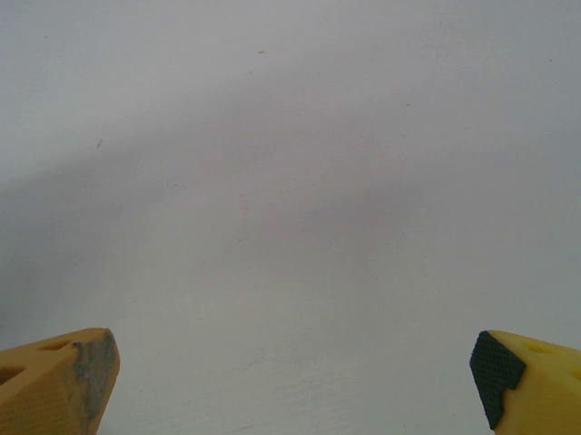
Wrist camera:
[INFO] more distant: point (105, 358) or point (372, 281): point (372, 281)
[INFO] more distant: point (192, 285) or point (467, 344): point (192, 285)
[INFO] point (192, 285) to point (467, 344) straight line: 174 millimetres
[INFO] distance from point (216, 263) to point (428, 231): 141 millimetres
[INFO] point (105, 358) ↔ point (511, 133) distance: 256 millimetres
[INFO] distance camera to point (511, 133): 232 millimetres
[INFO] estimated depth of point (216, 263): 243 millimetres
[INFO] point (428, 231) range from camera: 222 millimetres
